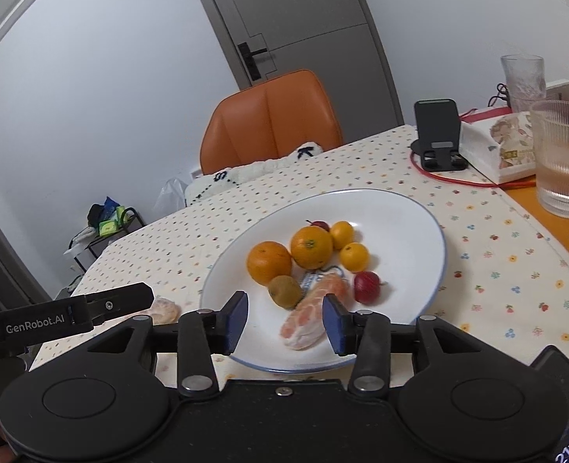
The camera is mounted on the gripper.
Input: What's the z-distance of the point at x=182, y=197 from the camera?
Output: The point at x=182, y=197 sits about 165.4 centimetres away.
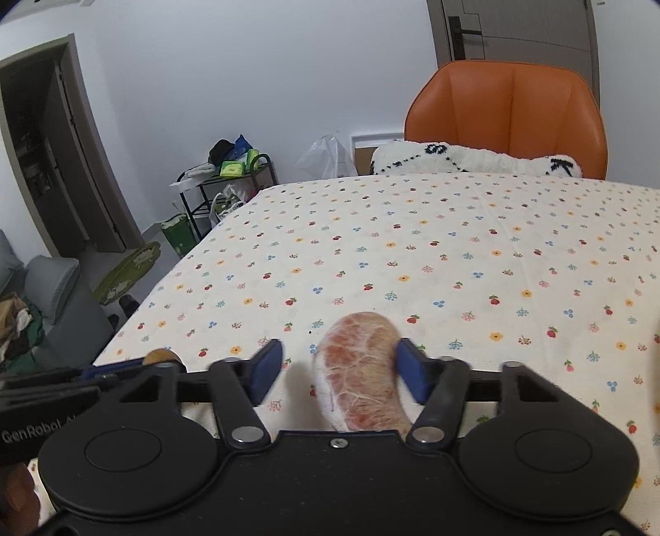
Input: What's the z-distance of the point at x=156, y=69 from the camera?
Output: The point at x=156, y=69 sits about 147.4 centimetres away.
